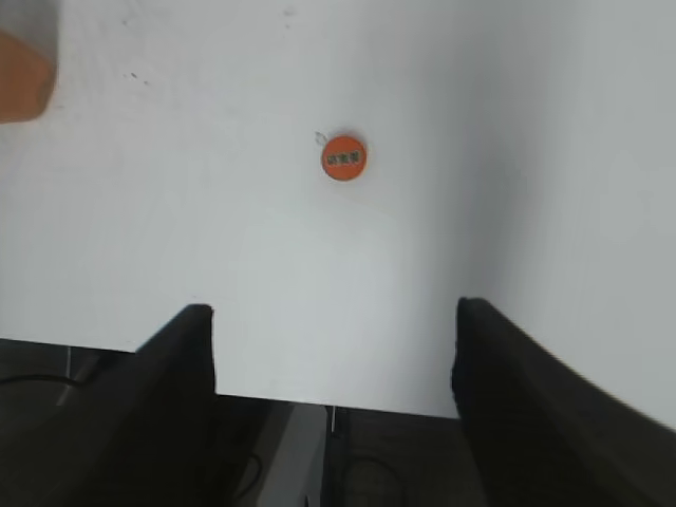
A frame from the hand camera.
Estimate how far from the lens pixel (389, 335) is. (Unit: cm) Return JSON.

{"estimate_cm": 35.5}

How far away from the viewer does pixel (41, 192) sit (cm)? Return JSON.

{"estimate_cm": 36.3}

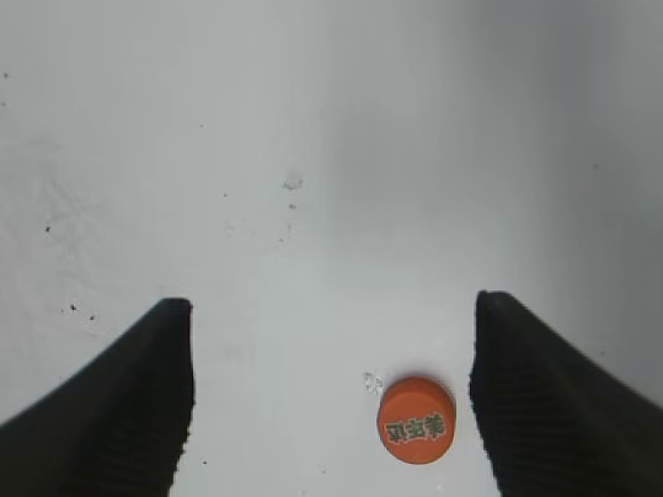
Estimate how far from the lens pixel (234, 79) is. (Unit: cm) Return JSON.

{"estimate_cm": 23.6}

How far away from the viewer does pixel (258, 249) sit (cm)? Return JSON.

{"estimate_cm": 24.4}

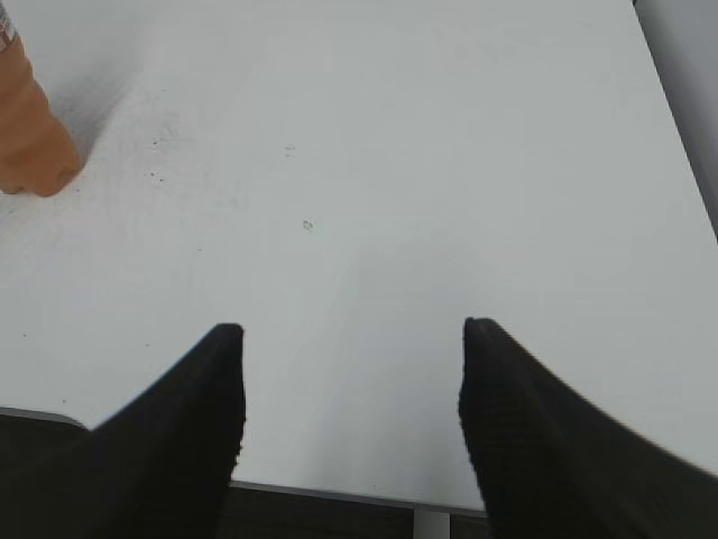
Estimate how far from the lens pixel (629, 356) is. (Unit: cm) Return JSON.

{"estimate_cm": 36.7}

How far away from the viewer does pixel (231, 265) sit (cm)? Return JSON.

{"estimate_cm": 39.2}

